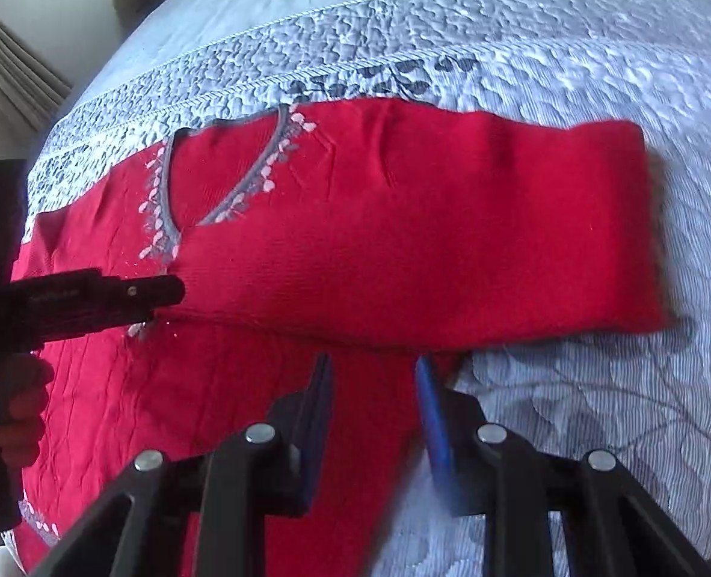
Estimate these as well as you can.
The range from the camera to the point at <102, 238> is 32.9 cm.
The range from the camera to the quilted grey-blue bedspread at pixel <673, 423> is 11.2 cm.
The range from the camera to the point at <257, 86> is 35.7 cm.
The range from the camera to the point at <363, 111> is 26.9 cm.
The range from the camera to the point at <175, 376> is 22.5 cm.
The range from the camera to the point at <101, 53> is 109.3 cm.
